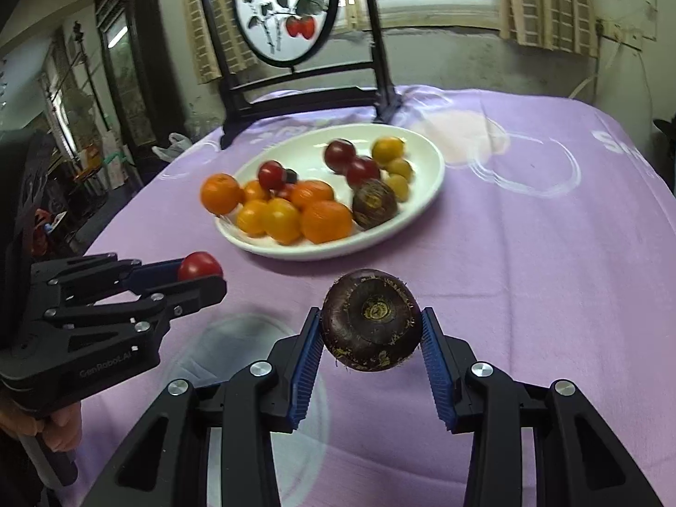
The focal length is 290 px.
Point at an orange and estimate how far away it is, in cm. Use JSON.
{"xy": [325, 220], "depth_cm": 23.0}
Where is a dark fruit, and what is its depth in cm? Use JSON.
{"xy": [372, 323], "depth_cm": 10.8}
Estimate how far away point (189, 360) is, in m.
0.191
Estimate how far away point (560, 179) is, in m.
0.273
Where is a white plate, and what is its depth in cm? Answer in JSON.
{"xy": [302, 153], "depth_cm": 38.4}
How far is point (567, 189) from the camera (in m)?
0.260
